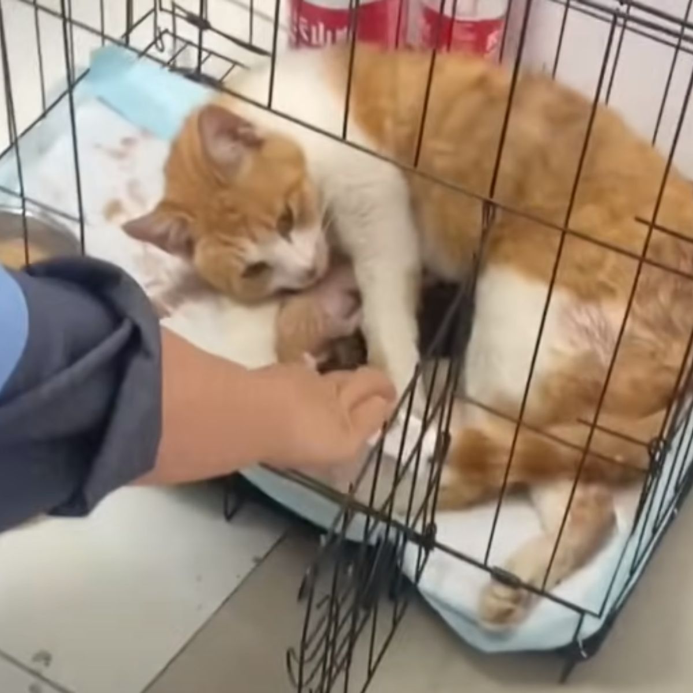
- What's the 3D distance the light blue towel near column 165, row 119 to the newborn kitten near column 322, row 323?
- 0.23 m
